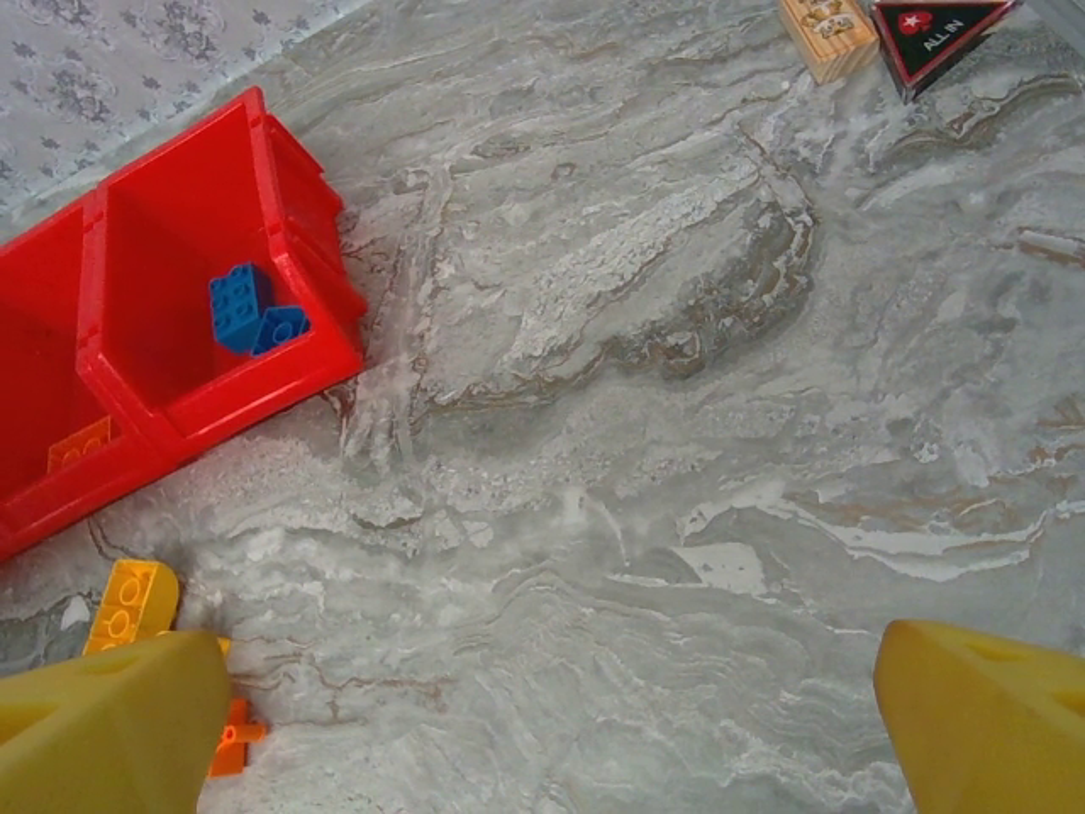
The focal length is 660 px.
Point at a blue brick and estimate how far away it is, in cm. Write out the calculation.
Pixel: (243, 295)
Endpoints: (213, 311), (270, 306)
Size in pixels = √((270 − 213)² + (311 − 306)²) = 57 px
True size ≈ 3.6 cm
Distance = focal length × true size / size in pixels = 660 × 3.6 / 57 = 41.7 cm
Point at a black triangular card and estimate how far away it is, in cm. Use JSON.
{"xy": [928, 38], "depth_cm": 31.3}
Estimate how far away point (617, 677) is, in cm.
25.9
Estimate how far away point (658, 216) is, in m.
0.339
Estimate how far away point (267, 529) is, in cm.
35.0
